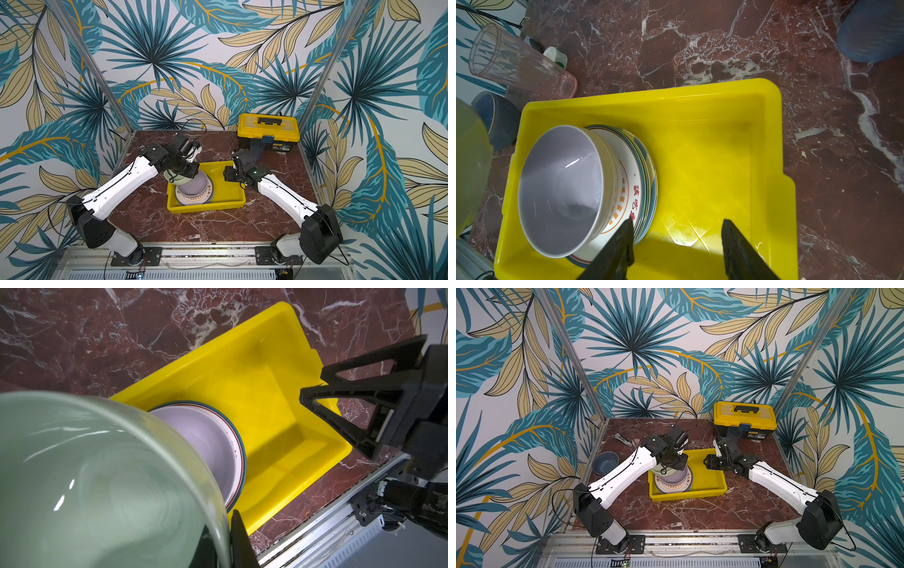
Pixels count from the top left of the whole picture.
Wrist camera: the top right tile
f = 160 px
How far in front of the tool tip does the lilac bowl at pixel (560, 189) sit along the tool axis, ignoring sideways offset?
129mm.
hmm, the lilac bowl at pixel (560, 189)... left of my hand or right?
Left.
